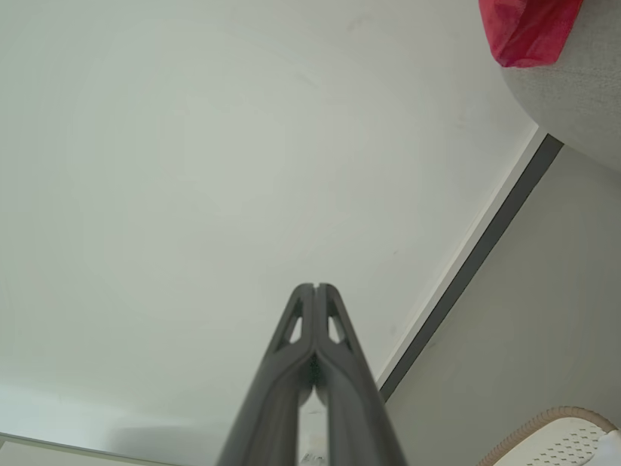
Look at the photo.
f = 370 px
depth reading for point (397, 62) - 60.7 cm
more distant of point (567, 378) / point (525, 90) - point (567, 378)
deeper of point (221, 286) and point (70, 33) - point (221, 286)
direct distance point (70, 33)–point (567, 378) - 90.8 cm
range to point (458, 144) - 67.0 cm
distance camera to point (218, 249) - 75.2 cm
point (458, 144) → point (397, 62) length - 18.0 cm
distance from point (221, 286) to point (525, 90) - 64.3 cm
